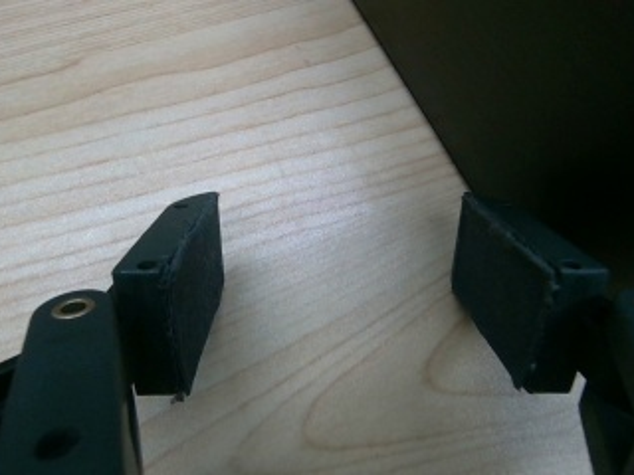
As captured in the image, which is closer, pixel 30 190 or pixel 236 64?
pixel 30 190

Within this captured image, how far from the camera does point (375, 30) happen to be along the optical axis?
0.142 metres

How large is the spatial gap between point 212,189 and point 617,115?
3.58 inches

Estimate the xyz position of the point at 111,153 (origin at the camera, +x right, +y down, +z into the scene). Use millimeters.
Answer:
(-59, -24, 121)

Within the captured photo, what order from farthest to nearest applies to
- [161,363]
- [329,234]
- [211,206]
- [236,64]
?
[236,64], [329,234], [211,206], [161,363]

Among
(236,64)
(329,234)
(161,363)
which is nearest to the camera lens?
(161,363)

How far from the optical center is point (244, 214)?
114 mm

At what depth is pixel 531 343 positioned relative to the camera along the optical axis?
72 mm

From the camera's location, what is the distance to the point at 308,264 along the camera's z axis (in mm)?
109

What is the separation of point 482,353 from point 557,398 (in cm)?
1.8

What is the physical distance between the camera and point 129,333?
0.232ft

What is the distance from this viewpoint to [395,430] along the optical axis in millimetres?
93

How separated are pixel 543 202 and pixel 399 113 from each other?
2.21 inches

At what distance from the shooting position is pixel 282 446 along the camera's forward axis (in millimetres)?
91

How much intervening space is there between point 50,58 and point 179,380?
0.122 meters

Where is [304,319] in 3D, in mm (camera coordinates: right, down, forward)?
(-3, 20, 103)

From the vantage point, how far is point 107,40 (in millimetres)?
141

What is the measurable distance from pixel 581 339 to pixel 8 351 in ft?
0.382

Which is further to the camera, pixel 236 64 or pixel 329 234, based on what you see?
pixel 236 64

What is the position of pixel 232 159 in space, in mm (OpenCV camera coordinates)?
(-24, -22, 122)

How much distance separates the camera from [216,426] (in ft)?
0.301

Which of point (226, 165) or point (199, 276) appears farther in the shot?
point (226, 165)

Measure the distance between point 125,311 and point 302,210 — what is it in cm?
5.7
